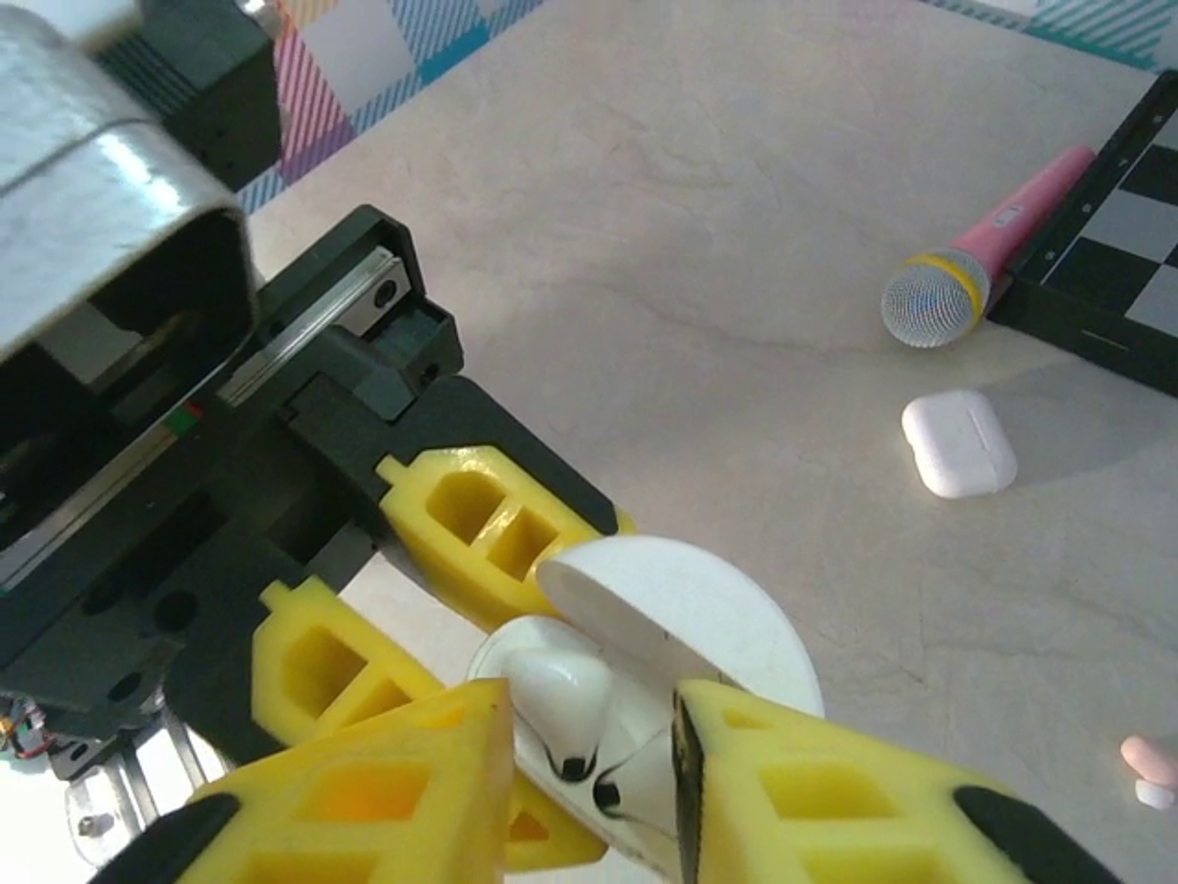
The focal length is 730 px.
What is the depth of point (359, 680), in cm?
10.3
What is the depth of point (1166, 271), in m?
0.36
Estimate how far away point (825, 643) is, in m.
0.35
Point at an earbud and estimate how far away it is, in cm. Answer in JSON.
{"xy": [562, 689], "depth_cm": 10.2}
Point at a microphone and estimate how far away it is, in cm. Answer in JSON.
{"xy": [939, 295], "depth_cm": 38.3}
